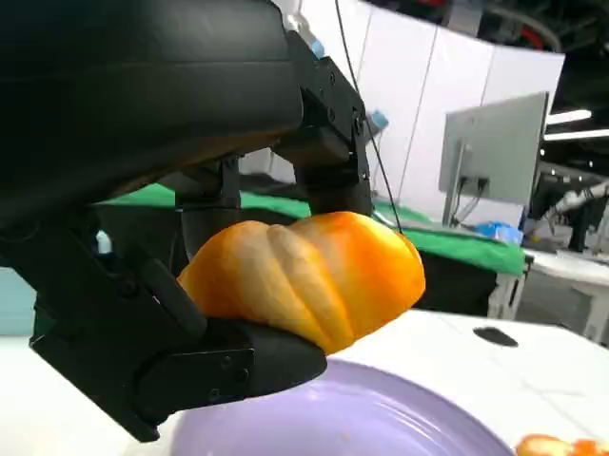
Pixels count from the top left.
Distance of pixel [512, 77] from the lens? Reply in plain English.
81.4 inches or so.
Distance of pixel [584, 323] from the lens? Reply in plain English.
40.8 inches or so.
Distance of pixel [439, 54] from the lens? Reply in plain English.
80.3 inches or so.
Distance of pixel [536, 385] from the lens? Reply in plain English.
15.6 inches or so.
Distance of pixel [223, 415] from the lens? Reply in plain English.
9.4 inches or so.
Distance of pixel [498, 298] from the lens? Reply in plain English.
34.5 inches or so.
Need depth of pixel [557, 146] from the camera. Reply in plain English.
The depth is 178.7 inches.
